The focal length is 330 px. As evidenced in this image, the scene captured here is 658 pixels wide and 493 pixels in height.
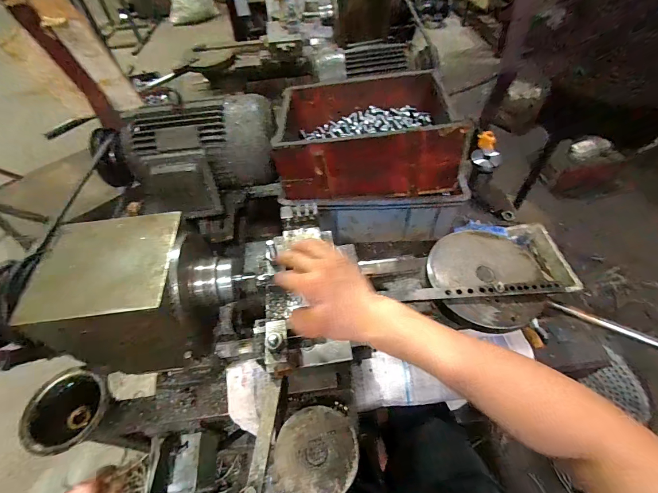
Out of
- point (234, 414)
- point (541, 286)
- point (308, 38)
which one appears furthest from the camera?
point (308, 38)

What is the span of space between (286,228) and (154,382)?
384 millimetres

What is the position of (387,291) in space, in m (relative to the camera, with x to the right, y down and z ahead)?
(0.111, 0.085, 0.615)

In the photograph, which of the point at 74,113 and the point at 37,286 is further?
the point at 74,113

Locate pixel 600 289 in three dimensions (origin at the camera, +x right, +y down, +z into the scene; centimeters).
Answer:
(133.4, 20.9, 159.8)

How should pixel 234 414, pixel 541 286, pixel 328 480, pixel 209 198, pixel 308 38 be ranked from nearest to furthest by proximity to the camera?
pixel 328 480, pixel 541 286, pixel 234 414, pixel 209 198, pixel 308 38

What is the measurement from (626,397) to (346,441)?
4.517ft

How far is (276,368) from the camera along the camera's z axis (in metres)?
0.410

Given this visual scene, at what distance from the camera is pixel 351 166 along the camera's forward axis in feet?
2.061

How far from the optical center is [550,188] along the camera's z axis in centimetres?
183.6

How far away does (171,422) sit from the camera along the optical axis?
590 millimetres

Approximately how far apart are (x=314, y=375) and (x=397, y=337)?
0.189 metres

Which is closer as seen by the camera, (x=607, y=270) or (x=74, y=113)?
(x=74, y=113)

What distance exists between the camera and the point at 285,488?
1.216ft

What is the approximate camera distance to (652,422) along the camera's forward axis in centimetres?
118.1

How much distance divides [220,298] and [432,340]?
0.954ft

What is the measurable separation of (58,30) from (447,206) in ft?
2.818

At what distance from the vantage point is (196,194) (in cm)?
64.4

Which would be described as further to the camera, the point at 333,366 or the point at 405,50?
the point at 405,50

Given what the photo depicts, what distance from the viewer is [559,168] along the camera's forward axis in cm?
173.1

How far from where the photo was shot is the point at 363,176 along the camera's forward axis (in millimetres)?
641

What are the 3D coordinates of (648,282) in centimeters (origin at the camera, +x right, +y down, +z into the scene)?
(136.2, 15.5, 138.9)

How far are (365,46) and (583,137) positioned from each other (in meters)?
1.618
